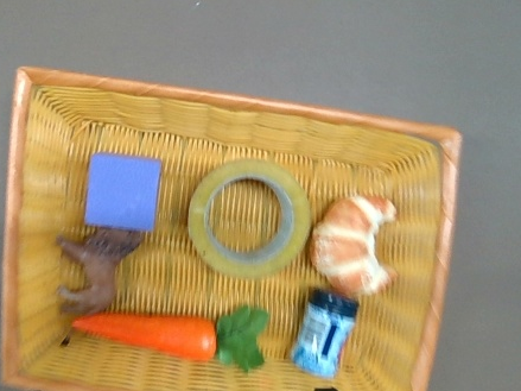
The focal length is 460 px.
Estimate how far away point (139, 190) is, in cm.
39.4
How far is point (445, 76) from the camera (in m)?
0.452
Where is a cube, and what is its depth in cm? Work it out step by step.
Location: (124, 191)
Edges: (118, 228), (126, 155)
Apparent span = sqrt((126 - 118)^2 + (228 - 155)^2) = 73 px
Real span ≈ 6.3 cm
Depth = focal length * real span / apparent span = 460 * 6.3 / 73 = 39.7 cm
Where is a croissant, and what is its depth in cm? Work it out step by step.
Location: (354, 243)
Edges: (349, 297), (353, 196)
Apparent span = sqrt((353 - 349)^2 + (297 - 196)^2) = 101 px
Real span ≈ 9.8 cm
Depth = focal length * real span / apparent span = 460 * 9.8 / 101 = 44.6 cm
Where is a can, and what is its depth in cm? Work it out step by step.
Location: (323, 333)
Edges: (310, 374), (337, 295)
Apparent span = sqrt((337 - 310)^2 + (374 - 295)^2) = 83 px
Real span ≈ 8.1 cm
Depth = focal length * real span / apparent span = 460 * 8.1 / 83 = 44.9 cm
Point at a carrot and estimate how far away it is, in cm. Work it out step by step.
Location: (146, 335)
Edges: (74, 321), (216, 342)
Apparent span = sqrt((216 - 74)^2 + (342 - 321)^2) = 144 px
Real span ≈ 14.0 cm
Depth = focal length * real span / apparent span = 460 * 14.0 / 144 = 44.7 cm
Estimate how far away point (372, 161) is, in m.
0.446
